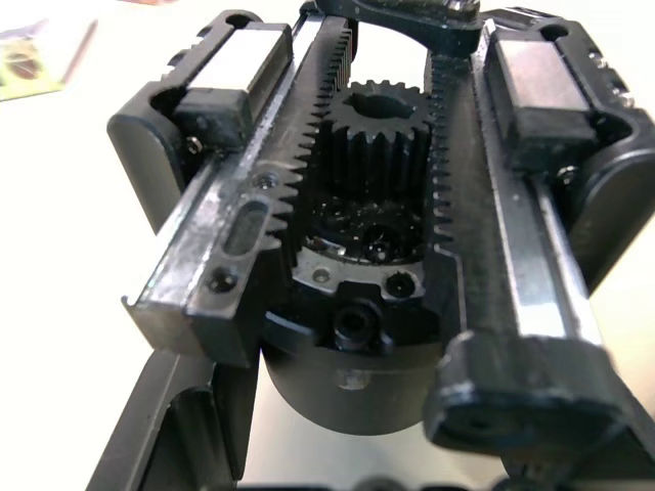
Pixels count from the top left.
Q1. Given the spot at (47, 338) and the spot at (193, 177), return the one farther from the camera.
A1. spot at (47, 338)

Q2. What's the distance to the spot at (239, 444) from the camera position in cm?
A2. 7.5

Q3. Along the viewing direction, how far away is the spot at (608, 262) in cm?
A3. 6.6

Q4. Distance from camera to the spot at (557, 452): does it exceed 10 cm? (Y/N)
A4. N.

